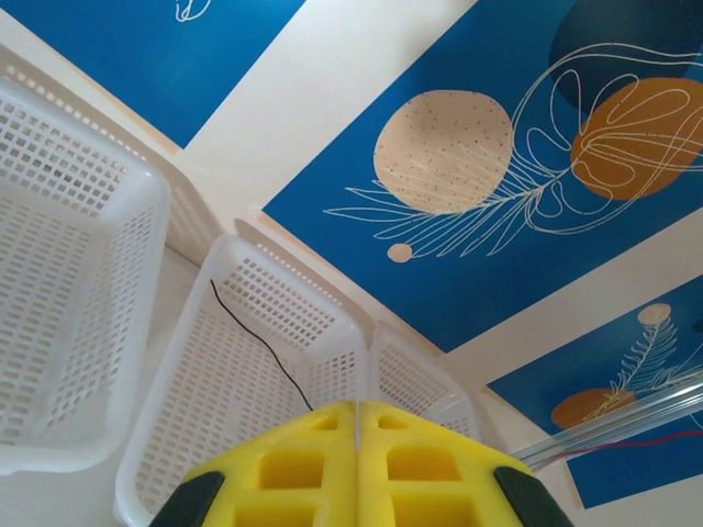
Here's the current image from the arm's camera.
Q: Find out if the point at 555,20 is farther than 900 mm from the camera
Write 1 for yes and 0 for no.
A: 0
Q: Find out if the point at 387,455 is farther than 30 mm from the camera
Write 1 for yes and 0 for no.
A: 1
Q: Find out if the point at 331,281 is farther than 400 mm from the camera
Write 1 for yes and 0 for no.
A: 1
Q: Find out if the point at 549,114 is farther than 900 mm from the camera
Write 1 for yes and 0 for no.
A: 0
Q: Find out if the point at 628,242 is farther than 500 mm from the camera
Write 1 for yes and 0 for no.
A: 1
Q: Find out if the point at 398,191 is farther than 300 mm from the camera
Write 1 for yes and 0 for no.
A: 1
